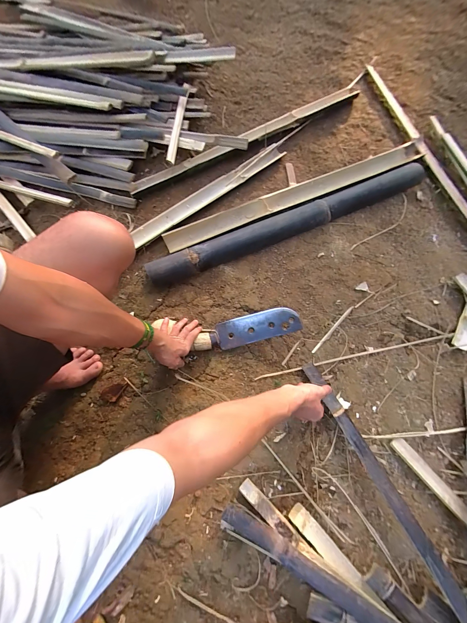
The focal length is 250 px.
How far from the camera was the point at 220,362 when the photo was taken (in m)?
0.630

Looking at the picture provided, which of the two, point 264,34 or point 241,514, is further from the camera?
point 264,34

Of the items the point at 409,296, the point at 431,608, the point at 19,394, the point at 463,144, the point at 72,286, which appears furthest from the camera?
the point at 463,144

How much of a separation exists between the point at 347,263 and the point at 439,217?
1.195 feet

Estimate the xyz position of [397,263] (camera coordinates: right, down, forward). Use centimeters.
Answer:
(48.2, -14.0, 72.8)

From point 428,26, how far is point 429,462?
62.87 inches

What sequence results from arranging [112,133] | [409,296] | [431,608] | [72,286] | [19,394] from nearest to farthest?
[72,286]
[19,394]
[431,608]
[409,296]
[112,133]

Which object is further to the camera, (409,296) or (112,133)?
(112,133)

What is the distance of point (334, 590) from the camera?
0.458m

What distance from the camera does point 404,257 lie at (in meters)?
0.738

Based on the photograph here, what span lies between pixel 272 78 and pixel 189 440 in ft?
3.975

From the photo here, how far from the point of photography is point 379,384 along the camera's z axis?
0.628 meters

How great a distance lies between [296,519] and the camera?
52.1 cm

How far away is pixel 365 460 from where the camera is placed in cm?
53.3

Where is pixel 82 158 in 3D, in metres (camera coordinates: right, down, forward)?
(-0.468, -0.474, 0.772)

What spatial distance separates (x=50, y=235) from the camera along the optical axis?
360 mm

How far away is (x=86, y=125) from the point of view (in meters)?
0.787

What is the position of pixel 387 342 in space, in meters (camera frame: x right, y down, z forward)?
(0.411, 0.081, 0.661)

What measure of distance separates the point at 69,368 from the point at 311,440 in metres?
0.610

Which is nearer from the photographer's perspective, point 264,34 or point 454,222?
point 454,222

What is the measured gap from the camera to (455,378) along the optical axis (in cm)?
63.5

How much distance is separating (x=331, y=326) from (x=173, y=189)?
0.639 metres

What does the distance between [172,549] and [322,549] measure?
309mm
